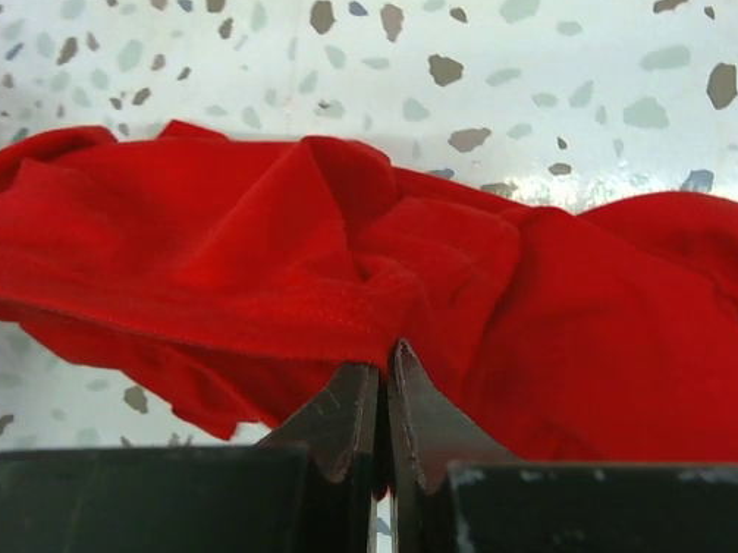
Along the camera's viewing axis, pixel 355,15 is 31.1 centimetres out.
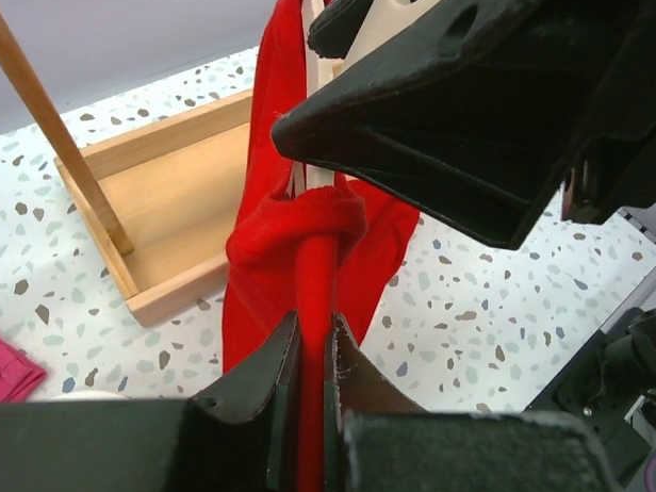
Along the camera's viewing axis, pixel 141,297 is 43.7 centimetres out.
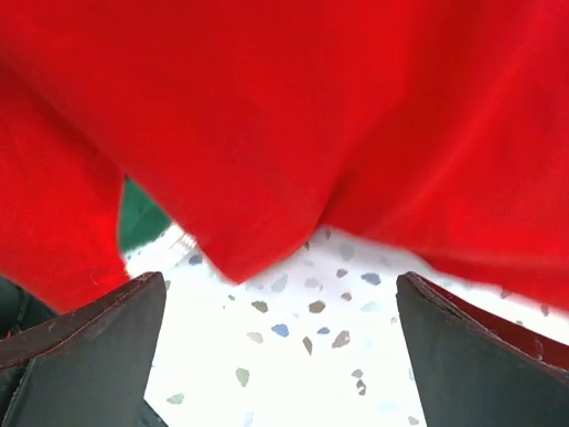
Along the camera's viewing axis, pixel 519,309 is 39.1 centimetres out.
